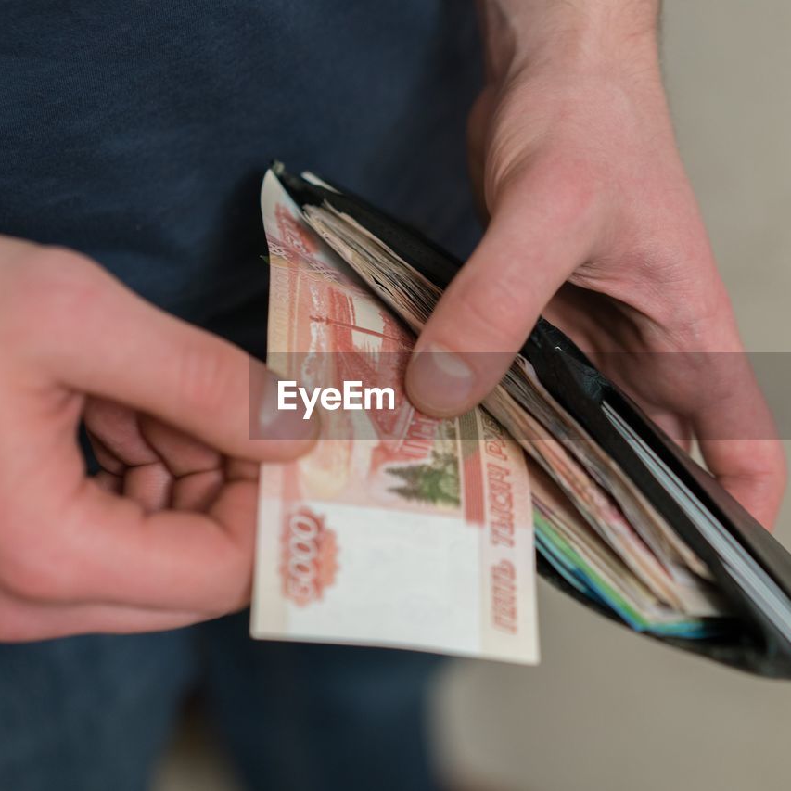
Q: For my lab report, what is the width of the banknote at (383, 482)?
A. 6.4cm B. 13.0cm C. 9.1cm
A: A
Q: How far is the banknote at (383, 482) from me, looking through this camera?
A. 105.6cm B. 27.1cm C. 42.6cm D. 67.1cm
A: B
Q: How far back from the lens is the black leather wallet?
A. 27.2cm B. 7.4cm C. 17.6cm D. 11.4cm
A: A
